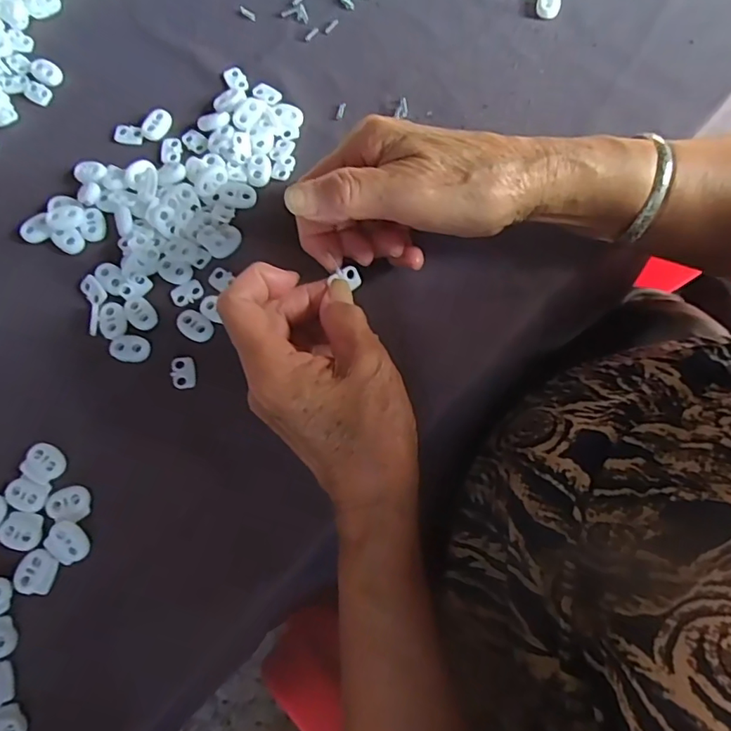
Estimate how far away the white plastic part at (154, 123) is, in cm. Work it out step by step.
Endpoints: (157, 109), (157, 141)
Actual size ≈ 2.1 cm
Size in the image = 141 − 109 = 32 px
Focal length ≈ 530 px
Distance from the camera = focal length × actual size ÷ size in the image = 530 × 2.1 ÷ 32 = 34.8 cm
